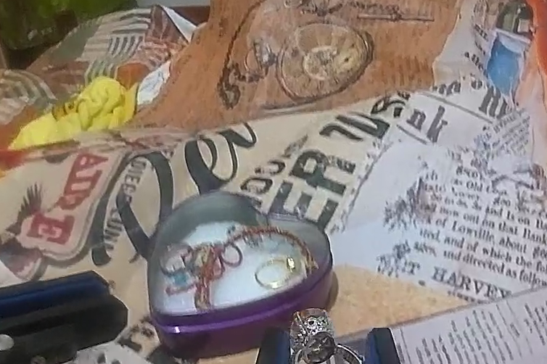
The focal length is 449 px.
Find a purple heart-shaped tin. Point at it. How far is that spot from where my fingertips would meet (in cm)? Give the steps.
Where the fingertips would meet: pixel (325, 356), depth ≈ 12.9 cm
Purple heart-shaped tin: pixel (261, 315), depth ≈ 20.9 cm
Forward = object depth - fingertip depth = 20.9 - 12.9 = 8.0 cm
Right of the fingertips ≈ -2.9 cm
Down from the fingertips ≈ 0.3 cm
Total distance = sqrt(forward^2 + right^2 + down^2) = sqrt(8.0^2 + (-2.9)^2 + 0.3^2) = 8.5 cm
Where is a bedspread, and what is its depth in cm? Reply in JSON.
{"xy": [479, 187], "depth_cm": 29.7}
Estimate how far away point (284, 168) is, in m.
0.32
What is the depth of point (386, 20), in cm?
54.3
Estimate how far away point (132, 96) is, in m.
0.64
